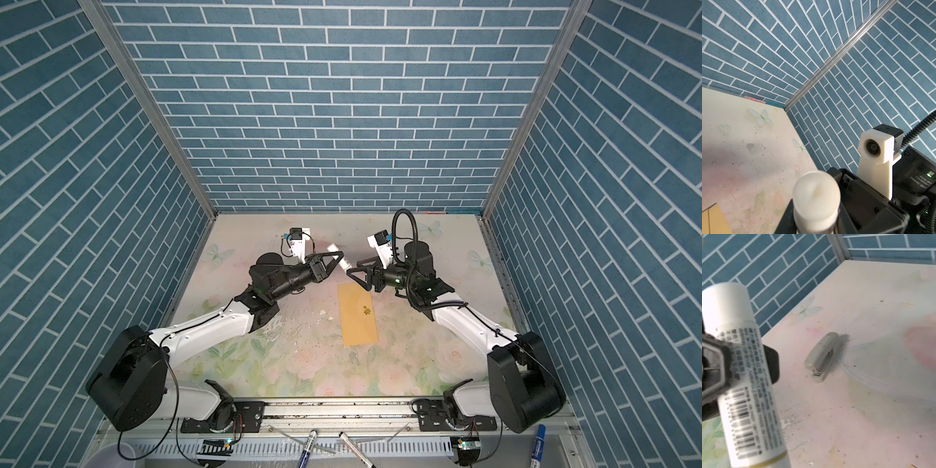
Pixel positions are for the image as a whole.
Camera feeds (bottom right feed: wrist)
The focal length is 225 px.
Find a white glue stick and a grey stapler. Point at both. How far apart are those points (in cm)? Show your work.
White glue stick: at (751, 402), depth ≈ 9.2 cm
Grey stapler: at (823, 356), depth ≈ 44.9 cm
Difference in the image plane ≈ 9.1 cm
Depth difference = 44.9 - 9.2 = 35.7 cm
Total distance = √(difference in the image plane² + depth difference²) = √(9.1² + 35.7²) = 36.8 cm
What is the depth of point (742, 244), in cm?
65.1
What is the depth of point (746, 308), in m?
0.100
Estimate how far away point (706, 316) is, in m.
0.101
